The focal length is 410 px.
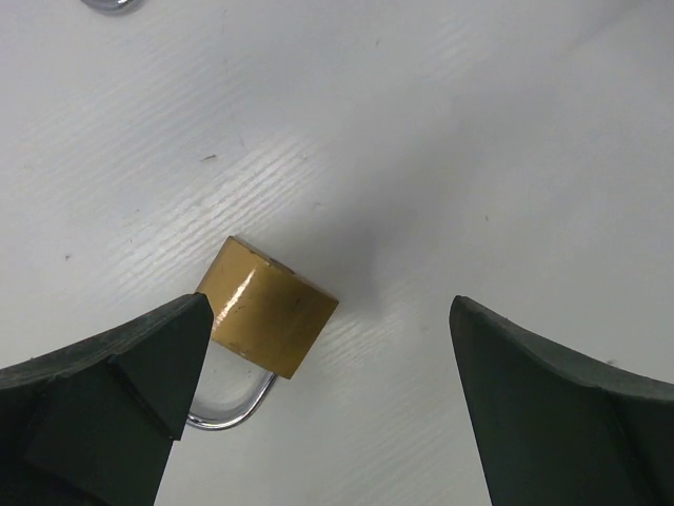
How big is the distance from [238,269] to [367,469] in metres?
0.14

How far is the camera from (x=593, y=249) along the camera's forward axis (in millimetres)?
242

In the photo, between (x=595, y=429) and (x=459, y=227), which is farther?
(x=459, y=227)

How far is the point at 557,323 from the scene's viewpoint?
24.5 cm

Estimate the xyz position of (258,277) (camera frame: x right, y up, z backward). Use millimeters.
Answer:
(-41, -10, -205)

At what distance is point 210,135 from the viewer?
215mm

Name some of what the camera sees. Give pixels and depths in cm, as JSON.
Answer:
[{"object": "padlock", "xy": [269, 316], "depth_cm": 20.9}]

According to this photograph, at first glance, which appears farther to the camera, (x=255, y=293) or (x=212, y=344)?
(x=212, y=344)

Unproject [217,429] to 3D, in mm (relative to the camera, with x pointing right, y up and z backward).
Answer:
(-70, -97, -231)

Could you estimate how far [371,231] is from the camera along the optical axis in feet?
0.75

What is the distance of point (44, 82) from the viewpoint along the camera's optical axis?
20.5cm

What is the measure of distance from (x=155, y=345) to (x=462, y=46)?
0.699ft

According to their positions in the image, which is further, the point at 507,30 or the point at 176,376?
the point at 507,30

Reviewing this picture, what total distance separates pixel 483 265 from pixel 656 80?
0.480 ft

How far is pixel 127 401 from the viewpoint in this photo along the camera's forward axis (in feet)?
0.32

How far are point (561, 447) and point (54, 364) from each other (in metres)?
0.10

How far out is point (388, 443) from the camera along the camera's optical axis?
243 mm

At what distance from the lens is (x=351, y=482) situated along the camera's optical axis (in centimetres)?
24.3
